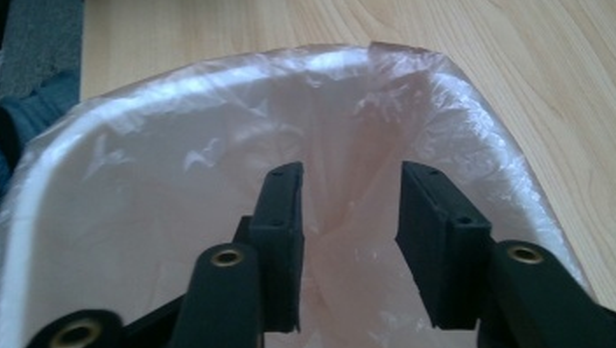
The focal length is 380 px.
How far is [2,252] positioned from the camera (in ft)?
0.300

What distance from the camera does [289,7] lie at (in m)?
0.326

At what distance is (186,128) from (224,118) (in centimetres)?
1.1

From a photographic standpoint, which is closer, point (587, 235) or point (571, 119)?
point (587, 235)

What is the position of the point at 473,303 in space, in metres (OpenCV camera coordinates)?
(0.034, 0.026, 0.077)

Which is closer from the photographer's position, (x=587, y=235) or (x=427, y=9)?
(x=587, y=235)

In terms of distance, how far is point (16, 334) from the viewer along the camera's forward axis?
3.33 inches

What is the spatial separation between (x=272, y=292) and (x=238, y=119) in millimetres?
55

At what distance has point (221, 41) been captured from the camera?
314 mm

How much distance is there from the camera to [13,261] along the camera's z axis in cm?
9.1

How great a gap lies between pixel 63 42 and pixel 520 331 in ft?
4.667

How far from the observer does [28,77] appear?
3.676 feet

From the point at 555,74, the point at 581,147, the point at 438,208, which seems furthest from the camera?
the point at 555,74

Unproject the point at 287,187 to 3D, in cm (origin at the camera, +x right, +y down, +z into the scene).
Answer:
(-0.5, 0.3, 8.9)

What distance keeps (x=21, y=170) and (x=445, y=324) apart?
107 millimetres

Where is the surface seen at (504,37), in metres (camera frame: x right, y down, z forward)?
(0.164, -0.114, 0.308)

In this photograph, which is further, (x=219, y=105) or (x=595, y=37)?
(x=595, y=37)

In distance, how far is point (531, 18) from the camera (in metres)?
0.315

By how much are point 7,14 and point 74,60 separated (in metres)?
0.321

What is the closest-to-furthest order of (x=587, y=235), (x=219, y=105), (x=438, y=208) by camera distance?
1. (x=438, y=208)
2. (x=219, y=105)
3. (x=587, y=235)

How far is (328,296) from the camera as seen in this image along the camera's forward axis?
0.233 m

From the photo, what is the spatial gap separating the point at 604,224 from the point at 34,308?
303 mm

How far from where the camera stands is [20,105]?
1.228 feet
